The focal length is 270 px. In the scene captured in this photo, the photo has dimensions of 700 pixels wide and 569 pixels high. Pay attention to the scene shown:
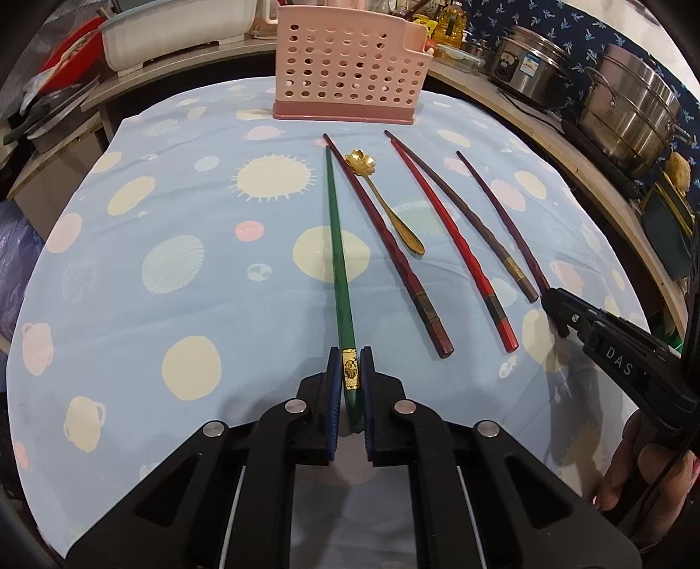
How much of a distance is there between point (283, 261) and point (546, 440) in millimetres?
202

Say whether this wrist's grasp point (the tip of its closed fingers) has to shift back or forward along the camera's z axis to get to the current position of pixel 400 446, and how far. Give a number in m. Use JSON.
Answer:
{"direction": "back", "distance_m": 0.066}

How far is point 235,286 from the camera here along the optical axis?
0.470 feet

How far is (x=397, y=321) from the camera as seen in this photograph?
14.7 centimetres

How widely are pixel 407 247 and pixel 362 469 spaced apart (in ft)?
0.449

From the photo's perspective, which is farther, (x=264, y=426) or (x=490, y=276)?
(x=490, y=276)

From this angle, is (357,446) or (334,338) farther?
(334,338)

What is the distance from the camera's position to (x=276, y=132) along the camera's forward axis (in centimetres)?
24.4

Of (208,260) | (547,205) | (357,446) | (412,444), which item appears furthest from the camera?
(547,205)

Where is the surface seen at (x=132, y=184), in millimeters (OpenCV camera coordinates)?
(-206, -95, 180)

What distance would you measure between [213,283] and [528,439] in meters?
0.208

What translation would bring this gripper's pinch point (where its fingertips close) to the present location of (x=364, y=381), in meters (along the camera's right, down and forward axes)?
(0.005, 0.001, -0.036)

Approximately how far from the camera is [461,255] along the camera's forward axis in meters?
0.183

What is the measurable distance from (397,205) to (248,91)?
0.332m

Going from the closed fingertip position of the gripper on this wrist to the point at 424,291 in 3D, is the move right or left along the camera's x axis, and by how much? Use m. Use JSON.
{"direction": "right", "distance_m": 0.044}

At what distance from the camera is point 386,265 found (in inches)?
6.59

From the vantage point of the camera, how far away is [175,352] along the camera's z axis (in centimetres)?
11.7

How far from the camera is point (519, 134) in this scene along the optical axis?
413mm

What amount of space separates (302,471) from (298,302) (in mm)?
88

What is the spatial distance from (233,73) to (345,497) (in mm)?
713

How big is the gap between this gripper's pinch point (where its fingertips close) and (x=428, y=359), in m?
0.043

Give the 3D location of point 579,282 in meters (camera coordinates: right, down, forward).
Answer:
(0.228, -0.002, 0.196)

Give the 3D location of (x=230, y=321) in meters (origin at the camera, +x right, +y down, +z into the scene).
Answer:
(-0.064, 0.020, 0.132)

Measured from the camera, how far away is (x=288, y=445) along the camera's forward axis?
64 millimetres

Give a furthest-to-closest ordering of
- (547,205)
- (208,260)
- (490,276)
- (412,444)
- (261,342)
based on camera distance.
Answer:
(547,205)
(490,276)
(208,260)
(261,342)
(412,444)

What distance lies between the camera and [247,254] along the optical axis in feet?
0.514

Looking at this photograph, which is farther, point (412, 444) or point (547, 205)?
point (547, 205)
